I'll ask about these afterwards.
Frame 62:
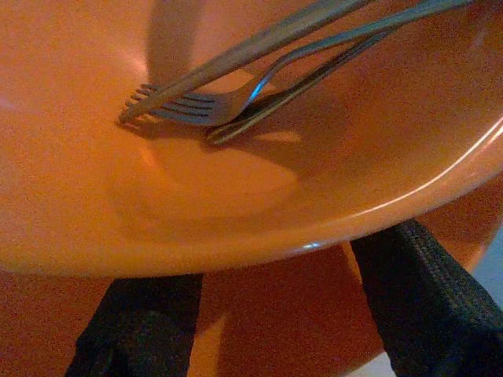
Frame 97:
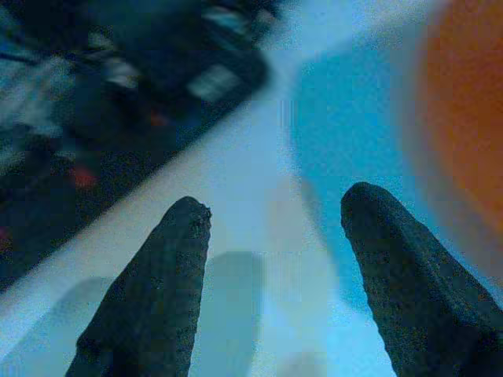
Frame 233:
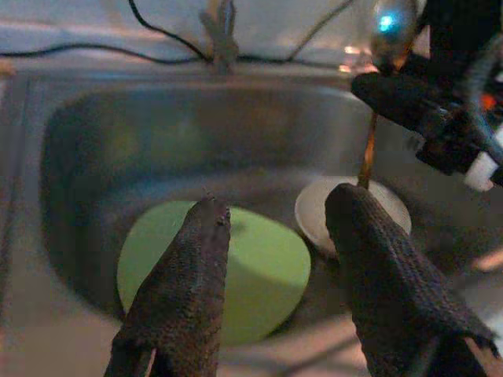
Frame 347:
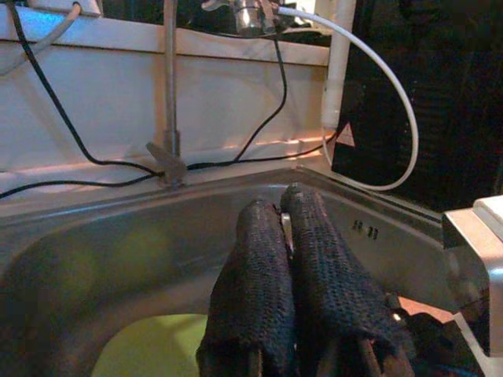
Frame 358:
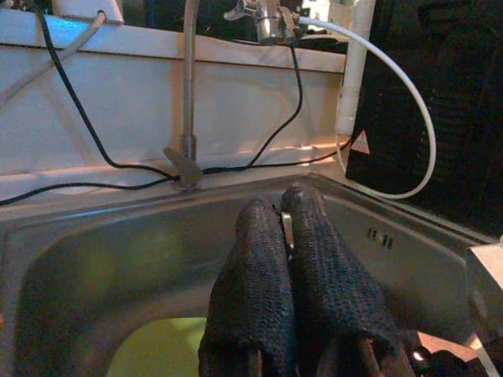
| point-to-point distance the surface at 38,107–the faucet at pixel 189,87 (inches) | 8 |
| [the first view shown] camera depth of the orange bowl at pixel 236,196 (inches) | 4 |
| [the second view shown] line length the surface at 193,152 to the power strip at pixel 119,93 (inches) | 2 |
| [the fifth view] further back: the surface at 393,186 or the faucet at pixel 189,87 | surface at 393,186 |
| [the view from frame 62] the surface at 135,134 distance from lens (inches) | 4 |
